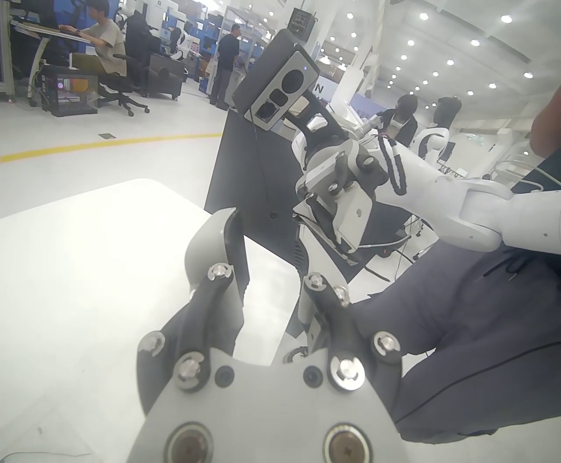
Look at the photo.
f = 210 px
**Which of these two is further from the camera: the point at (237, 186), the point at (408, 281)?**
the point at (237, 186)

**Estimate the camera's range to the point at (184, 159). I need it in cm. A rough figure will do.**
237 cm

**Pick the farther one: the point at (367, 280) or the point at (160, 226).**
the point at (367, 280)

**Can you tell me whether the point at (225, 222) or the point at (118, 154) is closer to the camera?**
the point at (225, 222)

